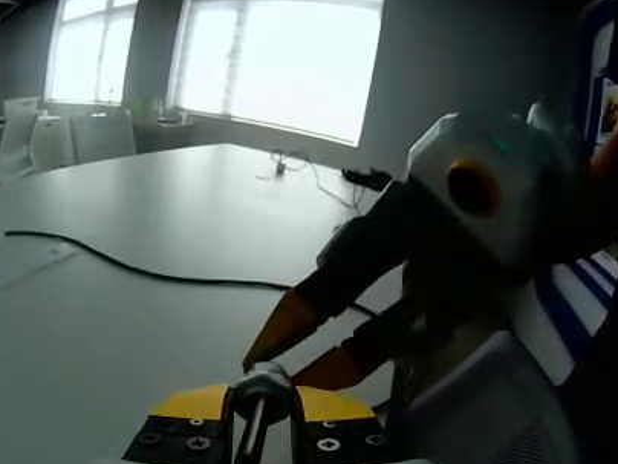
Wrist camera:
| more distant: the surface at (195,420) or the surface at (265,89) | the surface at (265,89) |
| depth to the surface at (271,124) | 256 cm |
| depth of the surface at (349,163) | 241 cm |
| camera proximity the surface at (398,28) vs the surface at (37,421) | the surface at (37,421) |
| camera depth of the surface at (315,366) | 15 cm |
